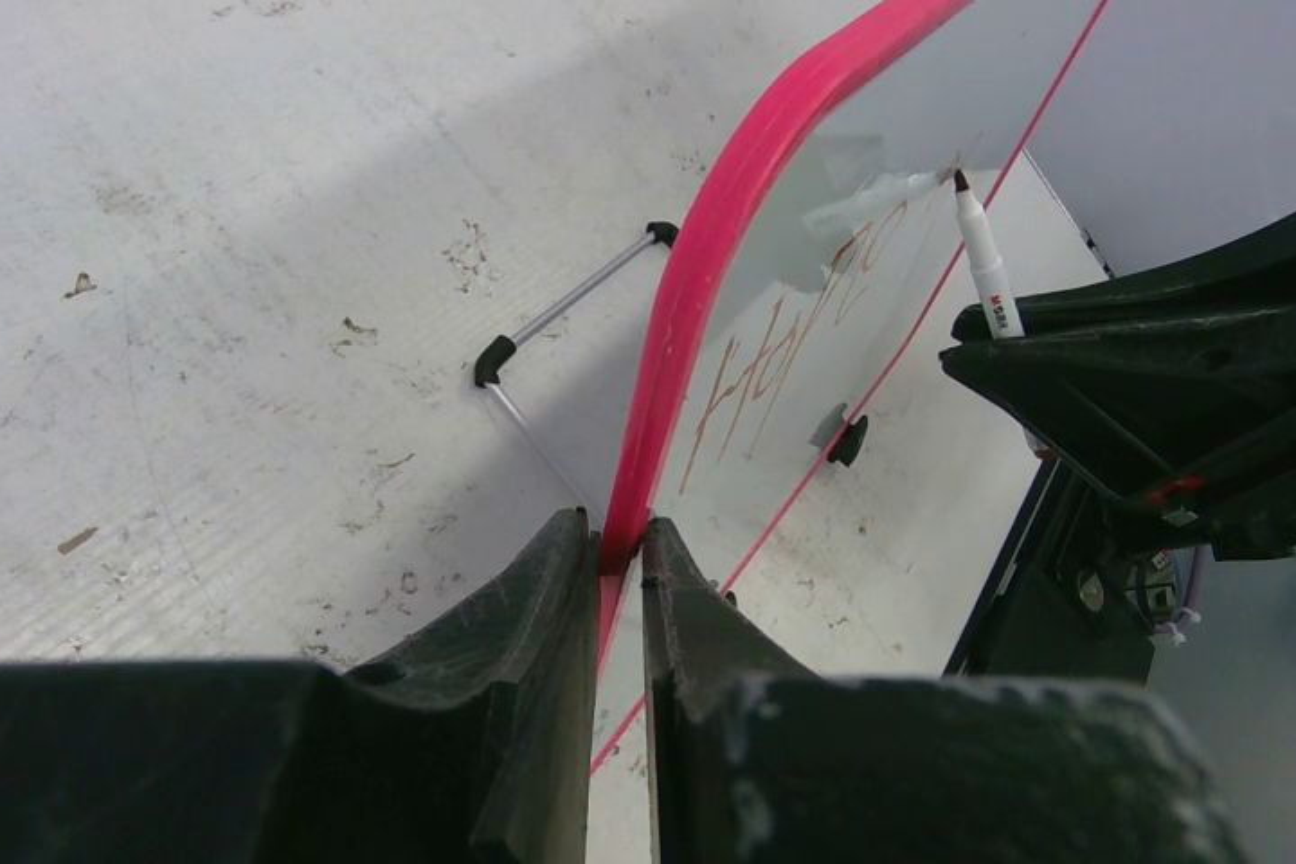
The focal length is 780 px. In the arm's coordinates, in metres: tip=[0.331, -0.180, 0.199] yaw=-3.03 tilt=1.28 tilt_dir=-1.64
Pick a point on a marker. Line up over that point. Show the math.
Marker: at (989, 274)
Going straight down, the gripper lands at: (375, 622)
Error right in the picture ≈ 0.142 m
Error up in the picture ≈ 0.106 m
Picture right, in the arm's axes = (cos(yaw), sin(yaw)) = (cos(-3.03), sin(-3.03)) = (-0.994, -0.111)
Picture up, in the arm's axes = (-sin(yaw), cos(yaw)) = (0.111, -0.994)
Move = error right · picture right + error up · picture up = 0.142 · (-0.994, -0.111) + 0.106 · (0.111, -0.994) = (-0.129, -0.121) m
Target = tip + move = (0.331, -0.180) + (-0.129, -0.121) = (0.202, -0.301) m
Length of the move = √((-0.129)² + (-0.121)²) = 0.177 m
Lined up before the move (within 0.02 m)? 0.177 ≥ 0.02, so no
